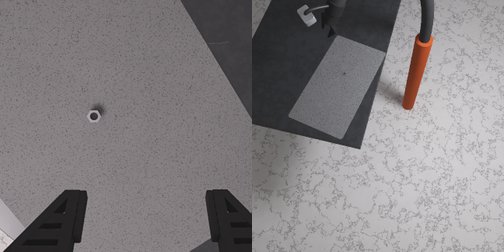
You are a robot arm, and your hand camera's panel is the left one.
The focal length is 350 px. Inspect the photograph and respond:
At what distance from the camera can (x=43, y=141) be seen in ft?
1.252

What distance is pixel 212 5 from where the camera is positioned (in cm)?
35.0

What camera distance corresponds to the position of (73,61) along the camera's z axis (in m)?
0.364

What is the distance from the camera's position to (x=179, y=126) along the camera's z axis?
377 mm

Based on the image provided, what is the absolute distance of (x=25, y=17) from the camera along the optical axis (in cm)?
35.5

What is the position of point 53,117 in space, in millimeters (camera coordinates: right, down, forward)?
(-76, -9, 376)

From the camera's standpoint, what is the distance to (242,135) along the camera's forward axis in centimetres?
37.8

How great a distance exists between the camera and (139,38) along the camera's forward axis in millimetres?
358

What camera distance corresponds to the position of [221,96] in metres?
0.369

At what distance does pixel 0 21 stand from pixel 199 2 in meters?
0.198

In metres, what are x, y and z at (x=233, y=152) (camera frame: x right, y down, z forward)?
(0.119, 0.029, 0.383)

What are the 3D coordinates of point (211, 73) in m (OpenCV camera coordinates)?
(0.090, -0.055, 0.364)

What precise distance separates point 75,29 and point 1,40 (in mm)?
73

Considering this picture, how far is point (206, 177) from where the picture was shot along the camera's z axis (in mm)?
389
